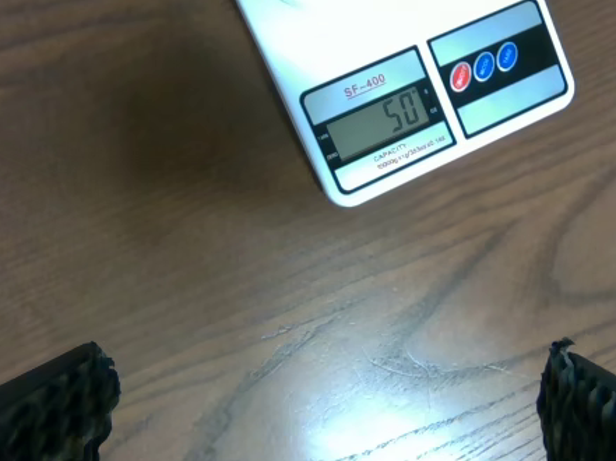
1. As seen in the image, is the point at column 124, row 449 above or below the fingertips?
below
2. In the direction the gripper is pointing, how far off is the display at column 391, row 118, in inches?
6.3 inches
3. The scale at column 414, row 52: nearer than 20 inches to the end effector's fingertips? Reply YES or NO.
YES
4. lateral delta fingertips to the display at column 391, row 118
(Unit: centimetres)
3.0 centimetres right
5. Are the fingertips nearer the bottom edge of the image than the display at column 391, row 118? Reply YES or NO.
YES
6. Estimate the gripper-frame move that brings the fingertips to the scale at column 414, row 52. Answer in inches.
1.7 inches right, 1.8 inches up and 6.9 inches forward
